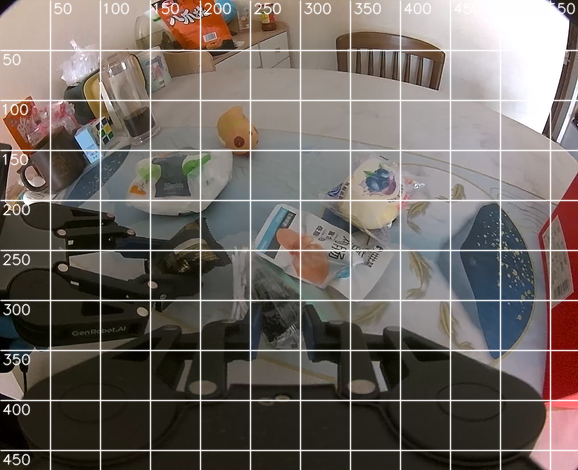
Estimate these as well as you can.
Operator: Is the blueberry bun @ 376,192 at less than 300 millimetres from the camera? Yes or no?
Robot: yes
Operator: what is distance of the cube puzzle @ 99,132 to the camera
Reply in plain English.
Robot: From the viewpoint of this photo, the cube puzzle @ 99,132 is 409 millimetres away.
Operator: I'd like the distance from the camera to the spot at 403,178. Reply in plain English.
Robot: Along the camera's viewing axis, the spot at 403,178 is 230 millimetres out.
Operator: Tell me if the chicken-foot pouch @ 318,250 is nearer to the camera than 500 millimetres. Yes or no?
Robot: yes
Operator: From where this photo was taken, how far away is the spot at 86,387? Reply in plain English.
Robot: The distance from the camera to the spot at 86,387 comes out to 47 millimetres.
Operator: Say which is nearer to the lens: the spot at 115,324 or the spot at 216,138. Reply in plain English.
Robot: Of the spot at 115,324 and the spot at 216,138, the camera is closer to the spot at 115,324.
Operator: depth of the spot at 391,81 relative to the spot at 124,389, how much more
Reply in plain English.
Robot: The additional distance from the camera to the spot at 391,81, beyond the spot at 124,389, is 405 millimetres.
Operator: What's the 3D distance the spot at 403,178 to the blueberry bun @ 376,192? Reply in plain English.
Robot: Going straight from the spot at 403,178 to the blueberry bun @ 376,192 covers 40 millimetres.
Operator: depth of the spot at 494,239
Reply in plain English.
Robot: The depth of the spot at 494,239 is 220 millimetres.
